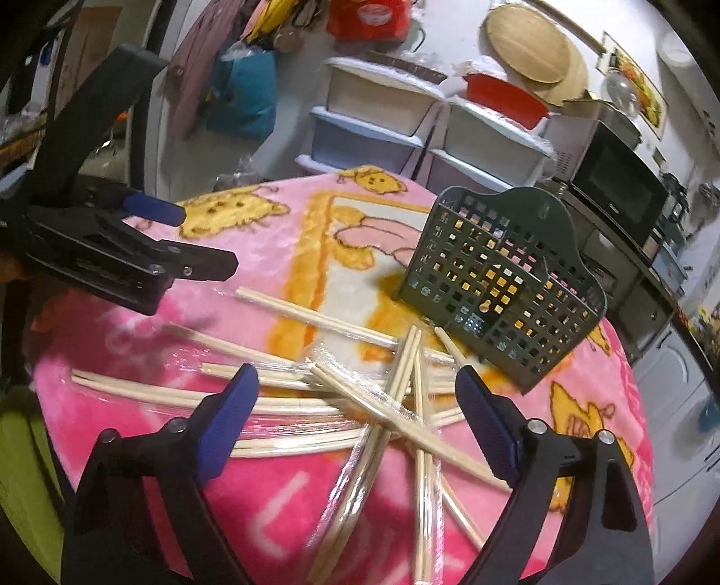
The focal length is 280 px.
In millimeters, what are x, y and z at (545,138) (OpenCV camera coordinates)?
(739, -617, 765)

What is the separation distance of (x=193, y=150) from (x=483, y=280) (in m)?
1.323

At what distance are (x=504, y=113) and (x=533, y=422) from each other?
866 mm

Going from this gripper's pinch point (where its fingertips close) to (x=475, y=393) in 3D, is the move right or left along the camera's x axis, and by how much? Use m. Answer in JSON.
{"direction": "right", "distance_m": 0.043}

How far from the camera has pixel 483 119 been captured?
559 millimetres

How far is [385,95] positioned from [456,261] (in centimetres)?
64.1

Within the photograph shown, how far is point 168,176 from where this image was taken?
108.1 cm

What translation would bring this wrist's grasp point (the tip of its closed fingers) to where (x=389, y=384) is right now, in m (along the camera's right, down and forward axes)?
(0.021, 0.023, 0.049)

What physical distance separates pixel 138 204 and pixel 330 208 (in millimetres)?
289

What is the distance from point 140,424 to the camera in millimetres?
109

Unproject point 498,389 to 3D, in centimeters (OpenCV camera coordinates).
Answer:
(12.9, 8.6, 21.9)

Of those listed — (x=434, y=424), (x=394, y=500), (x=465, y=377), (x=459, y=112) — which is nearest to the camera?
(x=465, y=377)

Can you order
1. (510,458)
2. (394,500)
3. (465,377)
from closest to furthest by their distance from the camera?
(510,458), (465,377), (394,500)

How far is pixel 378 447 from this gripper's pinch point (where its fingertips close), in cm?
5.3

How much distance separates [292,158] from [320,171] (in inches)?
15.86

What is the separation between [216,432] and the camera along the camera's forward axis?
0.230ft

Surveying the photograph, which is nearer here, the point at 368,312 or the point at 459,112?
the point at 368,312

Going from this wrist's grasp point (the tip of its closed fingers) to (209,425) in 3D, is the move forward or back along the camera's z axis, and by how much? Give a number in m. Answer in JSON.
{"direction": "back", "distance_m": 0.061}

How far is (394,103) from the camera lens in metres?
0.625

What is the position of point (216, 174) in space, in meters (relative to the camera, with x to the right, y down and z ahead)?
(-0.627, -0.541, 1.035)

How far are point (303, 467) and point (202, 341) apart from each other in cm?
10.5

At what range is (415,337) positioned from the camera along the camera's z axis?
210 millimetres

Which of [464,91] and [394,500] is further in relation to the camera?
[464,91]

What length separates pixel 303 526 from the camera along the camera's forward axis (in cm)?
10.3

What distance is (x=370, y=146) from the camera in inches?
27.87

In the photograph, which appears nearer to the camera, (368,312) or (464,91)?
(368,312)

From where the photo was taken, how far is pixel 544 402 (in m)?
0.222
